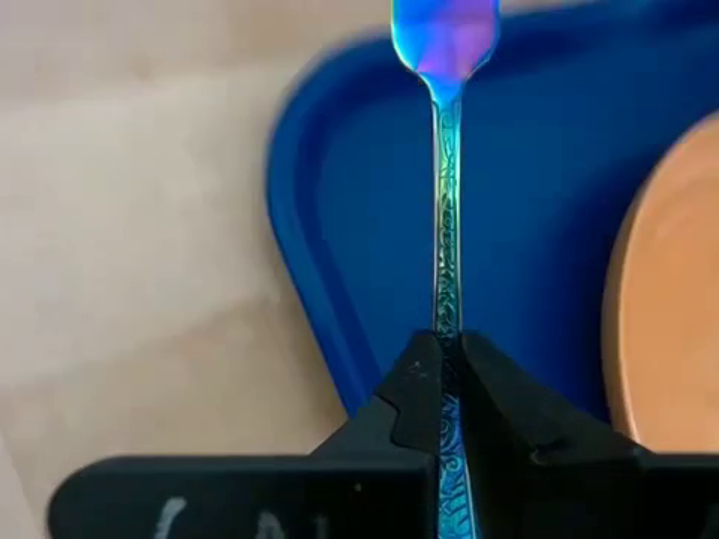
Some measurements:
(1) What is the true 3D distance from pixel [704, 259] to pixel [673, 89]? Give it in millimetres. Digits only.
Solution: 106
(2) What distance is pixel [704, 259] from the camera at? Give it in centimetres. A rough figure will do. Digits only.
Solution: 24
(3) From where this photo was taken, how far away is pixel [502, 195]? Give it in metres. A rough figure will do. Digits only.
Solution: 0.23
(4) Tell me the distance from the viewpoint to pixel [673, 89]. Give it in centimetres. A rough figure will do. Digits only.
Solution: 27
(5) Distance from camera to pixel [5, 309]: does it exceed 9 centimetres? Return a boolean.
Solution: true
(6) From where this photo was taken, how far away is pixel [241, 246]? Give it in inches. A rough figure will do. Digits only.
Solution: 7
